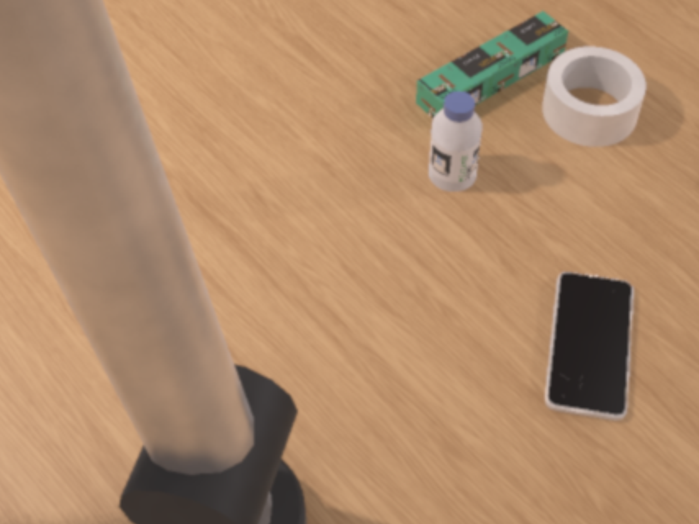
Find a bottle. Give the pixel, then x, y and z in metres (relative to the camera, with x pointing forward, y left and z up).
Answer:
(455,143), at (1.082, -0.105, 0.117)

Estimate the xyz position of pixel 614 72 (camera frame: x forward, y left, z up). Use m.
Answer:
(1.198, -0.292, 0.209)

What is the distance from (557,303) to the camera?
3.438 feet

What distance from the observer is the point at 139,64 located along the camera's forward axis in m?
1.255

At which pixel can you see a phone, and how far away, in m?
(590, 346), 1.019 m

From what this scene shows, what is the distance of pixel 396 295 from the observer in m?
1.065

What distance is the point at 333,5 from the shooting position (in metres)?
1.313

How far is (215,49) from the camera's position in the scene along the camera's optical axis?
4.162 feet

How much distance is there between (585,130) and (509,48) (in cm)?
13.4

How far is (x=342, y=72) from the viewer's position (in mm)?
1246

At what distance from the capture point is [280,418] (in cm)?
81.6

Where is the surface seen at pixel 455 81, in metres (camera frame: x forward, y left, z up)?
(1.185, -0.115, 0.196)

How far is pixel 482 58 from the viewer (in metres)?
1.206

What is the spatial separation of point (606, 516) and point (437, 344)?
0.219 metres
